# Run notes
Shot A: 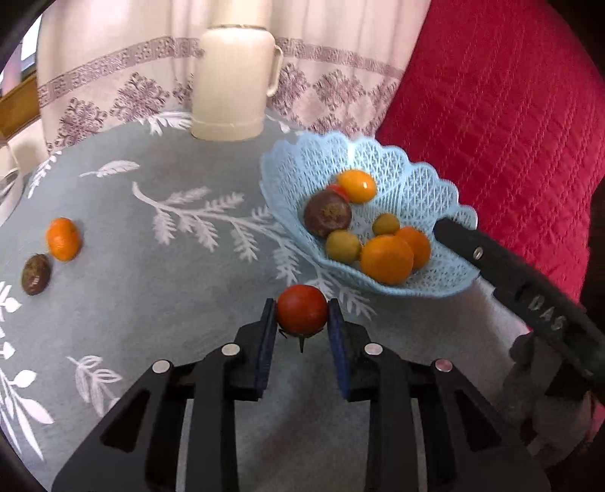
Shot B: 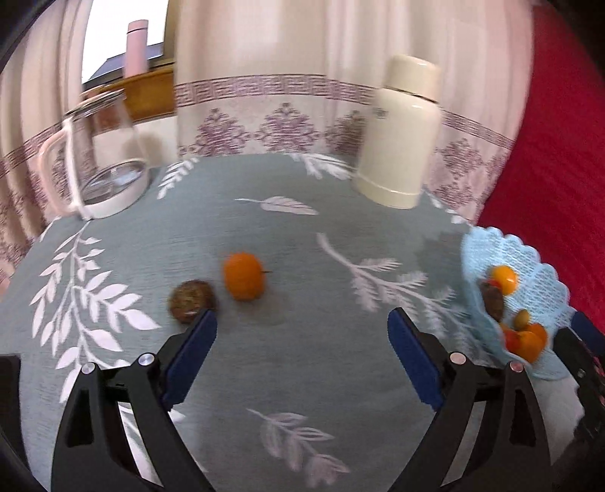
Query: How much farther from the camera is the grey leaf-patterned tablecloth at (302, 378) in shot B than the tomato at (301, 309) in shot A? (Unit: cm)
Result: 4.3 centimetres
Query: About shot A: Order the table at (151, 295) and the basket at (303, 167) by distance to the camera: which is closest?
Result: the table
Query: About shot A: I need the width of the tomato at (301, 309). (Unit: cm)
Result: 2.7 centimetres
